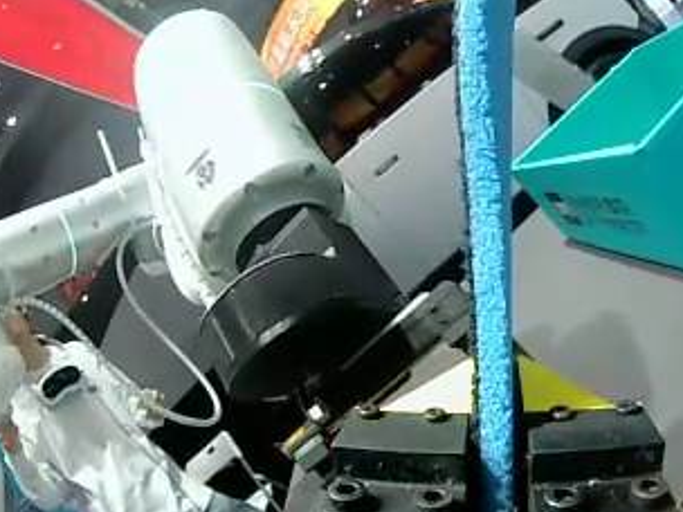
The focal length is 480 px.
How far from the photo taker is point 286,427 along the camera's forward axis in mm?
2696

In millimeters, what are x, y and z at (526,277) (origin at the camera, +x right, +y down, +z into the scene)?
(268, 35, 658)

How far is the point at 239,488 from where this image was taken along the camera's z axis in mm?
2107

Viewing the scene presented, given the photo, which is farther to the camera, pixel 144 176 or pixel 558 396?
pixel 144 176

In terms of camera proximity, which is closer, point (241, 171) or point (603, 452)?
point (603, 452)

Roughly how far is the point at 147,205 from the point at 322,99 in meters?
2.17

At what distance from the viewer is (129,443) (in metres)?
1.24

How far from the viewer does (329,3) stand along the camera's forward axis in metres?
6.38

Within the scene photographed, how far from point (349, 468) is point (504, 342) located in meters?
0.04

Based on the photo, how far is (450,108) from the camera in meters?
2.46

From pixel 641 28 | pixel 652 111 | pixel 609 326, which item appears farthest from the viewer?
pixel 641 28

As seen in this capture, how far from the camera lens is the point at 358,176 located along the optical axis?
2551 mm

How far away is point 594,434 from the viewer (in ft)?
0.24

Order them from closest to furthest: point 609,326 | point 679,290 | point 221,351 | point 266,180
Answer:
point 221,351, point 266,180, point 679,290, point 609,326

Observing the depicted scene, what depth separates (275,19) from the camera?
21.841 ft

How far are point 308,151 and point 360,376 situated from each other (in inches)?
4.73

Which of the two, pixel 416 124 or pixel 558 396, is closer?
pixel 558 396

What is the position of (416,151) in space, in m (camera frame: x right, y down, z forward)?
(0.400, -0.563, 2.509)

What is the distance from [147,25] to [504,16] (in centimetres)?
748.1

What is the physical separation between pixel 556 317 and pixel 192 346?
8.327 ft

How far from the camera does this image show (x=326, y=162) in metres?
0.26

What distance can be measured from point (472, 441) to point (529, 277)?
61.7 centimetres

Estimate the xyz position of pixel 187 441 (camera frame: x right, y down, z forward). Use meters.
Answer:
(-0.928, 1.035, 2.472)
